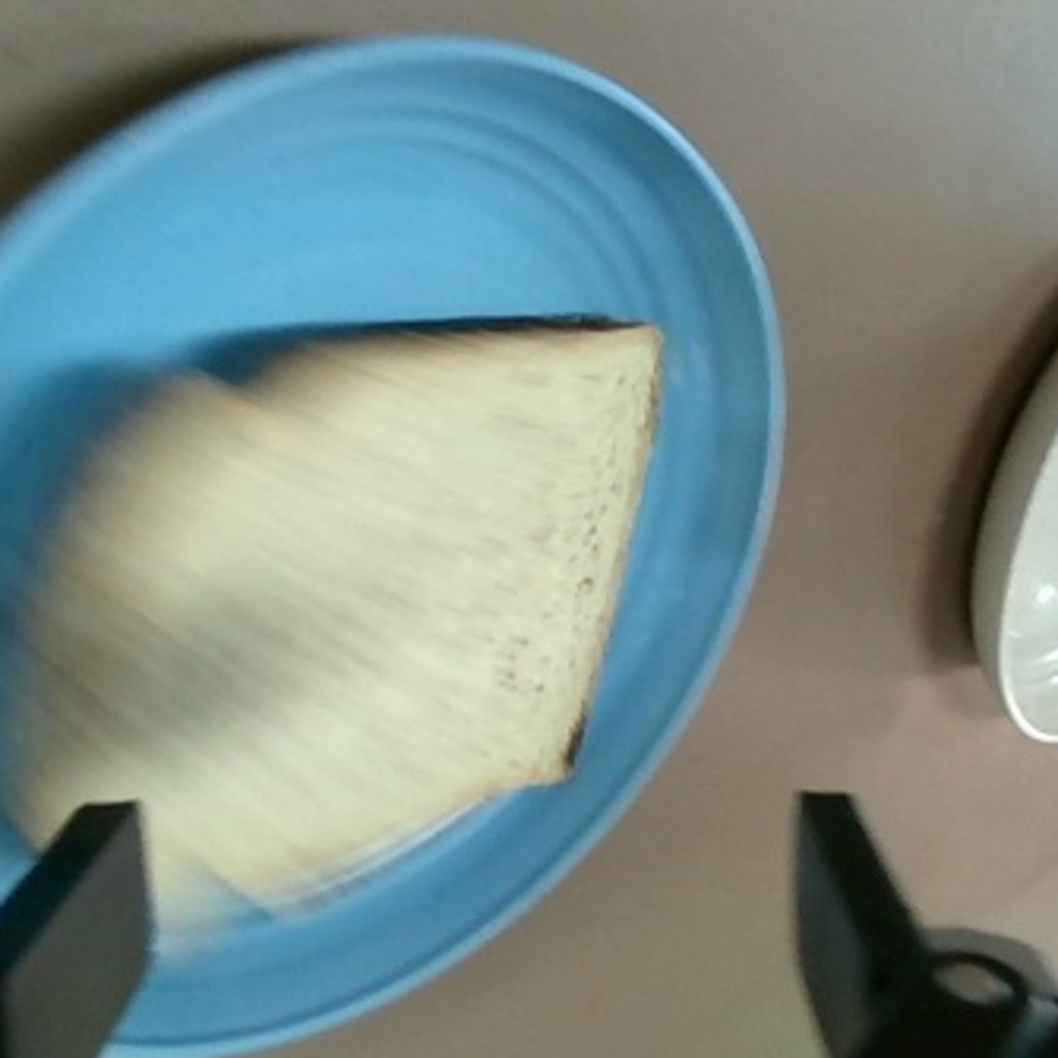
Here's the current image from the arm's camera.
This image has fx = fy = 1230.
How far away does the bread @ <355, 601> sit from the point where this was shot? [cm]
21.5 centimeters
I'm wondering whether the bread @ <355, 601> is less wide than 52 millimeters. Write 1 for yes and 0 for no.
0
